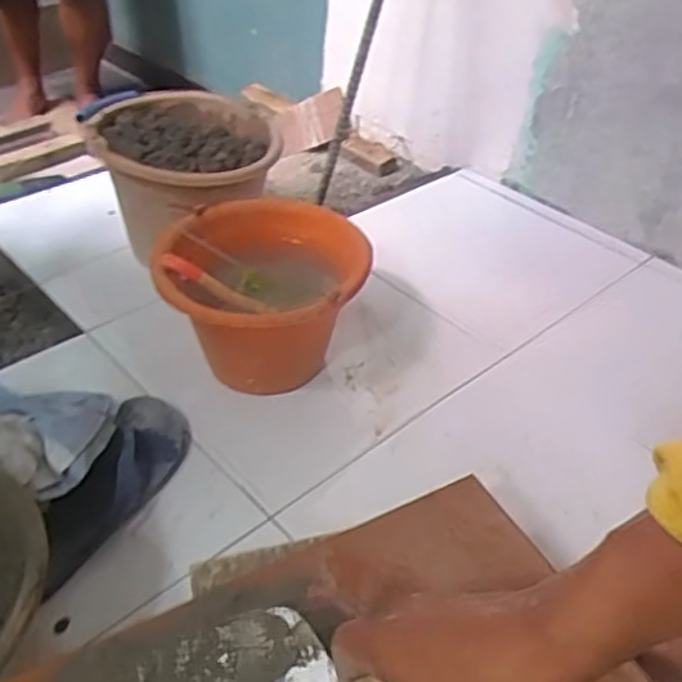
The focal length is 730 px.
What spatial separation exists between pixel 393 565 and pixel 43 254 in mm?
907

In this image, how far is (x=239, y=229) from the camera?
0.947 m

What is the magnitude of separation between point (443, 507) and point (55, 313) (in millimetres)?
714

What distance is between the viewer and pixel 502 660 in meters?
0.327

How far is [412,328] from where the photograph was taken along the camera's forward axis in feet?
3.392

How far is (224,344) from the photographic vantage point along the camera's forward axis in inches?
32.16

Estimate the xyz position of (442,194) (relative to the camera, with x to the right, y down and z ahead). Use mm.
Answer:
(187, -270, 1350)

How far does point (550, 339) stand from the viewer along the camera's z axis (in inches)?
40.85

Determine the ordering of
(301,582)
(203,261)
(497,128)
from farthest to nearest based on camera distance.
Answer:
(497,128) → (203,261) → (301,582)

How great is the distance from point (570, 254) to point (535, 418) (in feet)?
1.318

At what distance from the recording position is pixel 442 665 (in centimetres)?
34.1

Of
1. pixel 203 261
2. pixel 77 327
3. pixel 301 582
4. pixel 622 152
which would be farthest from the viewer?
pixel 622 152

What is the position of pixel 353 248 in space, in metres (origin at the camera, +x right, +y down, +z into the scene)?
(0.015, -0.114, 0.907)

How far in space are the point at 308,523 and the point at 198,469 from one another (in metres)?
0.139

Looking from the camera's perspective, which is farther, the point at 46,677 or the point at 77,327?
the point at 77,327

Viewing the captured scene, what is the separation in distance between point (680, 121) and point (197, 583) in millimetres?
976

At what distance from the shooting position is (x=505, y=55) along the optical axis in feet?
4.944

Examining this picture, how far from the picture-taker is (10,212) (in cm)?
120.3

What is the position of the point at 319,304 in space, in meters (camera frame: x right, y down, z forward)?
(-0.023, -0.040, 0.798)

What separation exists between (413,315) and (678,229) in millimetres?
471

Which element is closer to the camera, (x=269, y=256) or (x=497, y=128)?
(x=269, y=256)

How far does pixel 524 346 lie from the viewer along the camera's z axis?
1021 millimetres

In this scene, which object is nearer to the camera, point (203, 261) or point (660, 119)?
point (203, 261)
